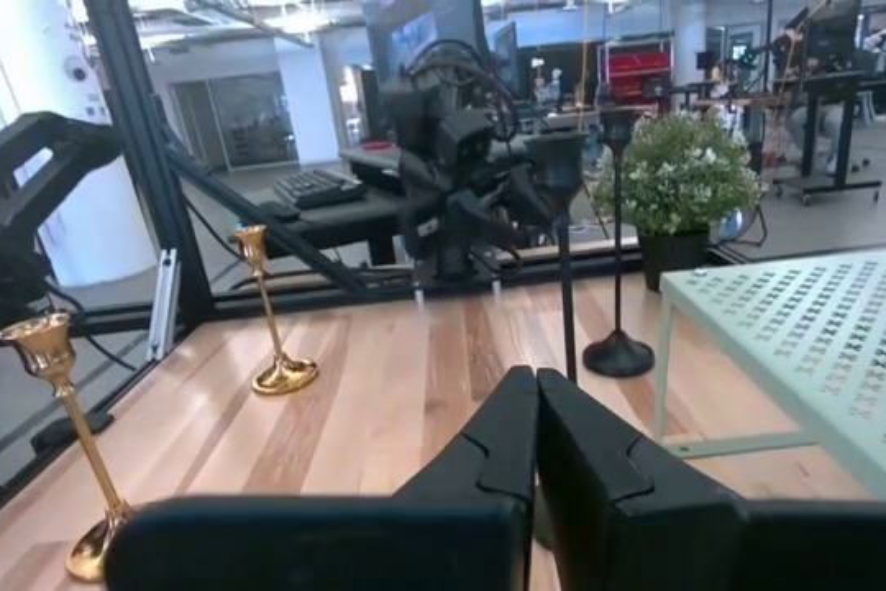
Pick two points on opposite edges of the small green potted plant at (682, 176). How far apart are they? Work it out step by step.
Actual size ≈ 15.8 cm
Endpoints: (662, 117), (707, 245)
Apparent size = √((707 - 662)² + (245 - 117)²) = 136 px
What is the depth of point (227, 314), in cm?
72.4
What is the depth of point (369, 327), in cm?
65.0
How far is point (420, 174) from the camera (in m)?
0.536
